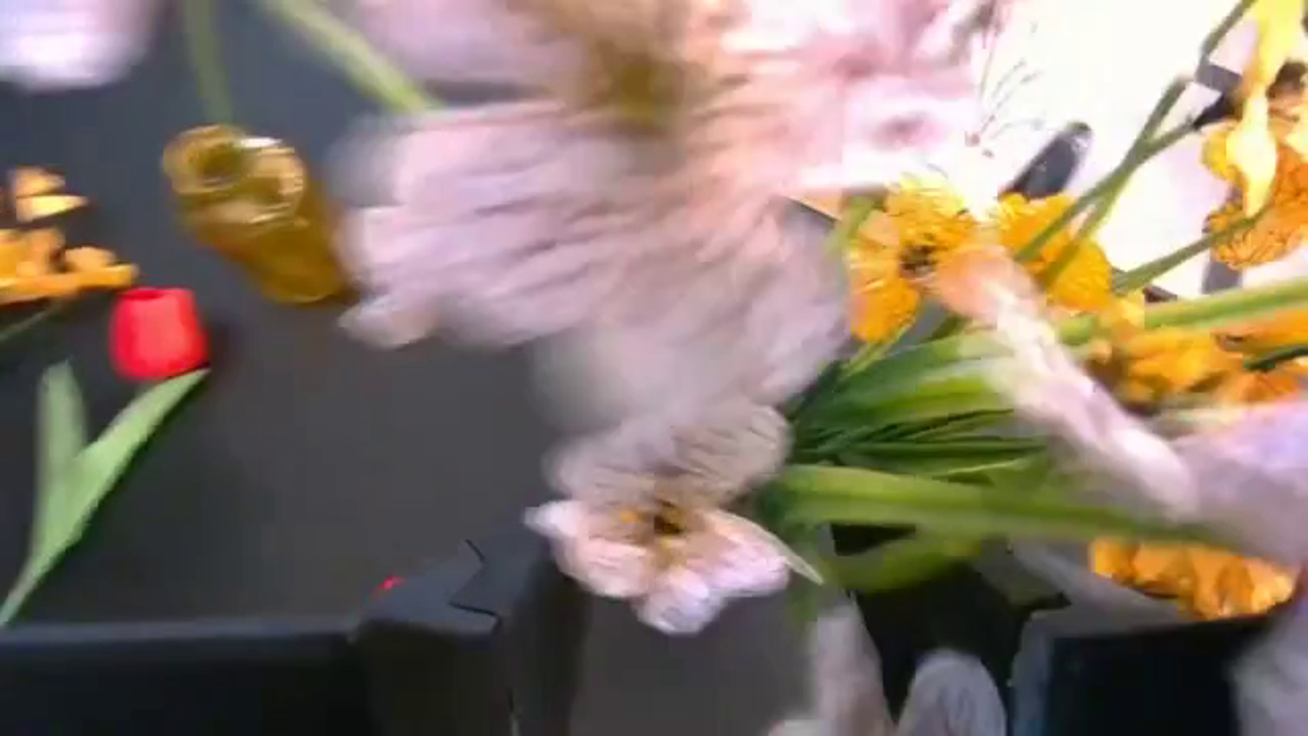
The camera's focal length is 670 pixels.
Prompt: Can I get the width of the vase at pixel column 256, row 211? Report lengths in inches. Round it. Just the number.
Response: 2

